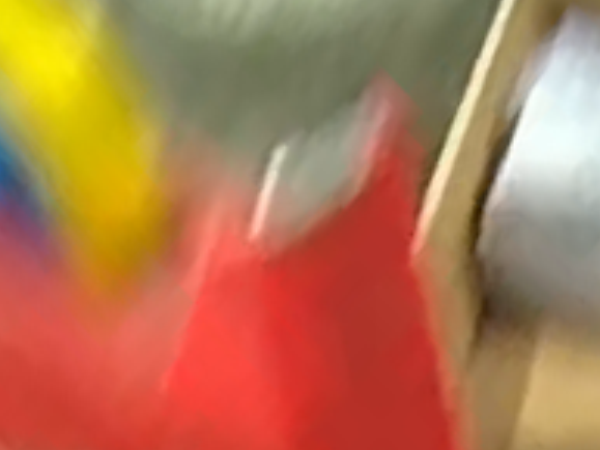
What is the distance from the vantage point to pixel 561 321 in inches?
28.64

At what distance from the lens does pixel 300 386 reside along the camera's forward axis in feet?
1.163

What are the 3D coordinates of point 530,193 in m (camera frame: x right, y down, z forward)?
(0.087, -0.012, 0.733)

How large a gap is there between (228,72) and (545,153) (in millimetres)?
521

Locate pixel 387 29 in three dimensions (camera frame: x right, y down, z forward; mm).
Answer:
(53, -119, 1193)

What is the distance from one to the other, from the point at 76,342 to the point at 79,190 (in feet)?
0.100

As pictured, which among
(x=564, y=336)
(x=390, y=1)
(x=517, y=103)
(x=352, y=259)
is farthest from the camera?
(x=390, y=1)

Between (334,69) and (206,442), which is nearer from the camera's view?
(206,442)

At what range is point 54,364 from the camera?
1.227ft

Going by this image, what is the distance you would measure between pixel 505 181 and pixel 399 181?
1.293 ft

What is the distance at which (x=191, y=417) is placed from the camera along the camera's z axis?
1.174ft

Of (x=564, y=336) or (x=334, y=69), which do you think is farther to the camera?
(x=334, y=69)

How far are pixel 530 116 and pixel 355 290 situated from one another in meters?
0.444

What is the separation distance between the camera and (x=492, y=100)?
2.666 ft

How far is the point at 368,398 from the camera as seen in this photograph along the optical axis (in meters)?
0.360

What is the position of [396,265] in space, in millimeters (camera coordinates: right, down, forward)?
(18, 7, 356)

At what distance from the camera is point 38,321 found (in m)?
0.377

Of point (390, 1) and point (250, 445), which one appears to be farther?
point (390, 1)

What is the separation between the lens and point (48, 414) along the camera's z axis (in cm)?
37.2

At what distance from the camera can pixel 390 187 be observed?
0.351 meters

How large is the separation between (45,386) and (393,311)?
0.069 metres

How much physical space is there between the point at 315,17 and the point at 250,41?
50mm

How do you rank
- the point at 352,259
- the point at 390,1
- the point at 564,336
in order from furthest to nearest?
the point at 390,1 → the point at 564,336 → the point at 352,259
